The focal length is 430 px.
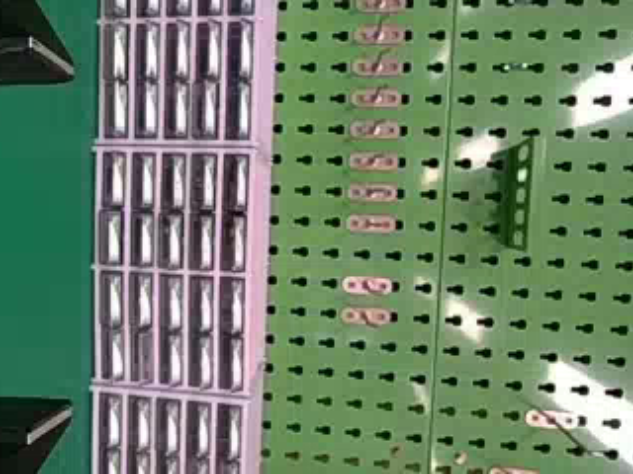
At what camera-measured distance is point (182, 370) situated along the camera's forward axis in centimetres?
56.2

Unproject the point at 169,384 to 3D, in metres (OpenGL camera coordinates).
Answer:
(-0.200, -0.200, -0.562)

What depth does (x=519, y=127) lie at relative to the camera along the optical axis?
0.68m

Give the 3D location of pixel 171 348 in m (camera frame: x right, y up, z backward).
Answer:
(-0.197, -0.151, -0.560)

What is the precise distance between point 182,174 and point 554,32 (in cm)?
59.6

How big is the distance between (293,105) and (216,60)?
17.8cm

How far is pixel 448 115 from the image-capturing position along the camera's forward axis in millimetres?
688

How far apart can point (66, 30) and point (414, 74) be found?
49.5cm

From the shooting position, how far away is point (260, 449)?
2.307 feet

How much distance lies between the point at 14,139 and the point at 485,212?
64.0 cm

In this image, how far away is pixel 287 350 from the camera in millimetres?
710

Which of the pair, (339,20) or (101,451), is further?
(339,20)

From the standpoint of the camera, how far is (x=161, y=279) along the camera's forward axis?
55.9 centimetres

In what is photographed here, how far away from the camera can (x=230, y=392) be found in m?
0.56

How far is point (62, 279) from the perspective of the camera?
496 mm

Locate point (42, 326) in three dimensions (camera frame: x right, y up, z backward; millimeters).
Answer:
(-313, -103, -460)

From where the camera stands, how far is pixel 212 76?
1.790ft

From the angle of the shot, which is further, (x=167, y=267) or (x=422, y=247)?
(x=422, y=247)

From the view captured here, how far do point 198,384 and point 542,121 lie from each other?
641mm

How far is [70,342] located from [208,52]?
16.31 inches

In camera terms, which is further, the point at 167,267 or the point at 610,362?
the point at 610,362
